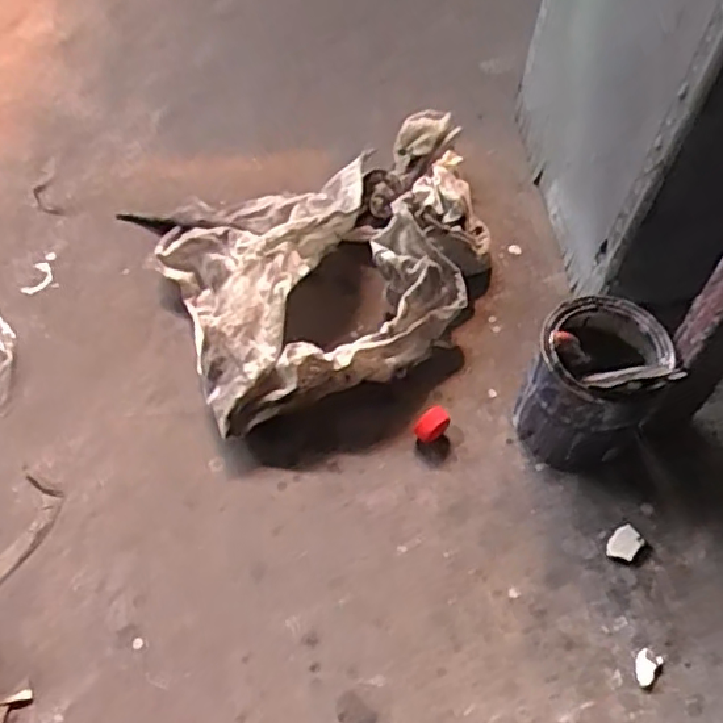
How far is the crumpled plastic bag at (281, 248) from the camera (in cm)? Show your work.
Endpoints: (192, 334), (489, 231)
Actual size ≈ 33.2 cm
Size in pixels = √((489 − 192)² + (334 − 231)²) = 314 px
Focal length ≈ 760 px
Distance from the camera = focal length × actual size / size in pixels = 760 × 33.2 / 314 = 80.4 cm
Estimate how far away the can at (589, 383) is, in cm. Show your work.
Endpoints: (648, 311), (530, 456)
Actual size ≈ 16.8 cm
Size in pixels = √((648 − 530)² + (456 − 311)²) = 187 px
Distance from the camera = focal length × actual size / size in pixels = 760 × 16.8 / 187 = 68.3 cm
